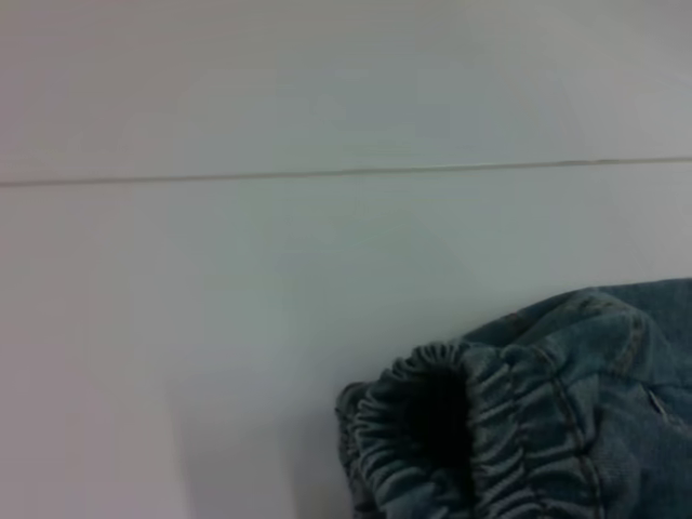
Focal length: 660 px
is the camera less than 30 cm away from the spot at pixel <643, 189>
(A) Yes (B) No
B
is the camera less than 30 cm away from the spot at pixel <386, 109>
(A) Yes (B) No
B
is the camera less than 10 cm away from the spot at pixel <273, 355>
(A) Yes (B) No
B
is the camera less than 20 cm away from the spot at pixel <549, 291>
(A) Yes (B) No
B
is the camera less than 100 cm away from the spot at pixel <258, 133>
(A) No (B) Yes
B
